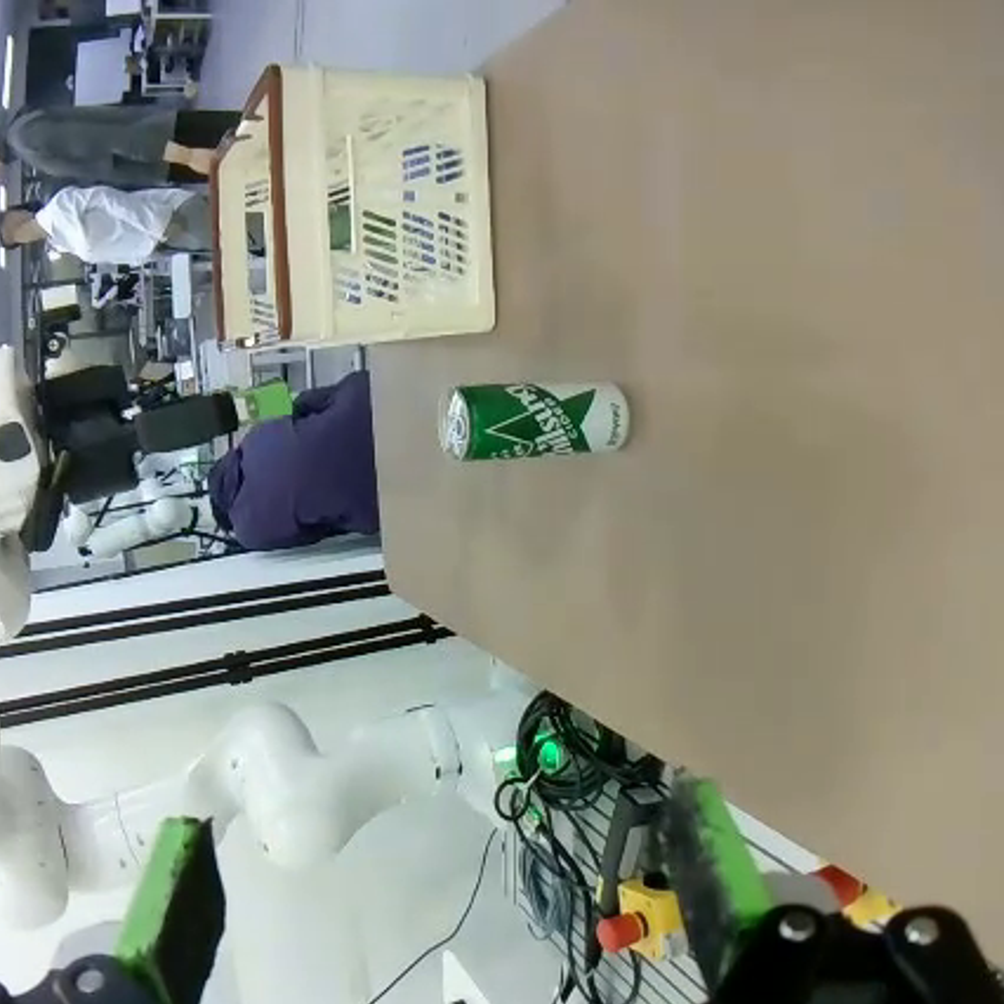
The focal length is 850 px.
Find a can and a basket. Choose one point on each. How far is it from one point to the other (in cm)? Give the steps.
Can: at (491, 423), depth ≈ 56.8 cm
Basket: at (349, 177), depth ≈ 67.8 cm
Difference in the image plane ≈ 26.9 cm
Depth difference = 67.8 - 56.8 = 11.0 cm
Straight-line distance = sqrt(difference in the image plane^2 + depth difference^2) = sqrt(26.9^2 + 11.0^2) = 29.1 cm
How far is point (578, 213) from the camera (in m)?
0.621
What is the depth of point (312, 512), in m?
2.219
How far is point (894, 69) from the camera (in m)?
0.335
